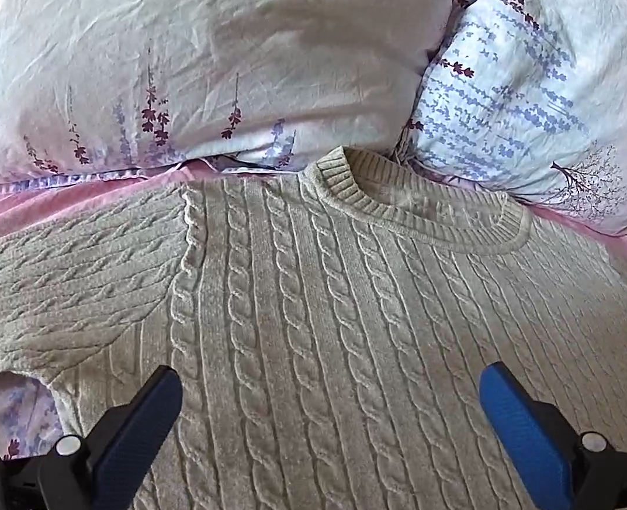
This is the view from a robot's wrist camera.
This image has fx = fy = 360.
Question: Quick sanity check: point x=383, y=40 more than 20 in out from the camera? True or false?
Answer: false

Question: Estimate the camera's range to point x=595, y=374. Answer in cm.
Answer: Depth: 18.9 cm.

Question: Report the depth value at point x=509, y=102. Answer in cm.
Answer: Estimated at 26.7 cm.

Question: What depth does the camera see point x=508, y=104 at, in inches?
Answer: About 10.6 in from the camera.

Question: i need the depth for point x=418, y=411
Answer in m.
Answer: About 0.159 m from the camera.

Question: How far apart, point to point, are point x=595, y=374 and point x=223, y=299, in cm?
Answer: approx 25.8 cm

